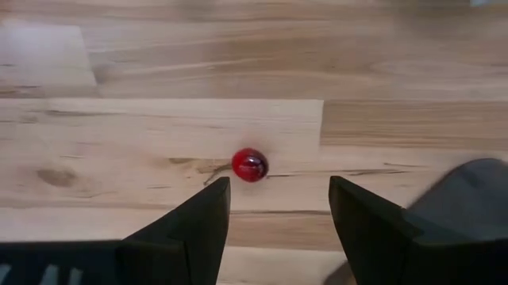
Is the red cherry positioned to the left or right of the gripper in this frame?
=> left
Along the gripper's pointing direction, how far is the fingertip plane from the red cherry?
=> 5 cm
